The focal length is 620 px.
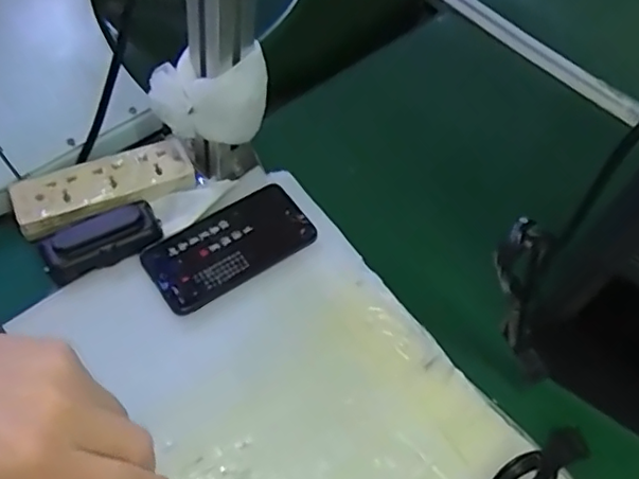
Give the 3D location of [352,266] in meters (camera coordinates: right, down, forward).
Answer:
(0.030, 0.025, 0.582)

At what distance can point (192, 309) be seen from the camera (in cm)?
53.9

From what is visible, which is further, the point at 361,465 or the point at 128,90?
the point at 128,90

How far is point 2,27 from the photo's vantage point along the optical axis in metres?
0.661

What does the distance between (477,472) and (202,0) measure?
0.419 m

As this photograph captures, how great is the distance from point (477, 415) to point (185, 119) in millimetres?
351

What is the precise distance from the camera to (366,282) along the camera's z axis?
1.898 ft

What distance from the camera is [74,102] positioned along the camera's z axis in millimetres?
781

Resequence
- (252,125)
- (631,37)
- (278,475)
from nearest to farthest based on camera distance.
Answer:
1. (278,475)
2. (252,125)
3. (631,37)

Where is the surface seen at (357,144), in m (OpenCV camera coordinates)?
(0.057, -0.142, 0.938)

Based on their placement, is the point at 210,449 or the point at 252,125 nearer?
the point at 210,449

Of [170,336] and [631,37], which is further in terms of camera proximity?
[631,37]

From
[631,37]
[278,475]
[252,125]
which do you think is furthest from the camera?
[631,37]

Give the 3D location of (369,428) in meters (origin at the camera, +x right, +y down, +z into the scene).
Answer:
(0.040, 0.154, 0.512)

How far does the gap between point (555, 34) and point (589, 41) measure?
0.060 m

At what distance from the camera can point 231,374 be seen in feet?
1.689

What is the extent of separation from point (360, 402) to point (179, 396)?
149mm

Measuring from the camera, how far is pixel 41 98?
74.7cm

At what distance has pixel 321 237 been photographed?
59.2 centimetres

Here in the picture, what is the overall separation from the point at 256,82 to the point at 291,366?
0.243 m

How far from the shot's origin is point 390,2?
2.804 feet

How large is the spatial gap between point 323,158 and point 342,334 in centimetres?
43.2

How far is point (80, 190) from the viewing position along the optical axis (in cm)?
58.2
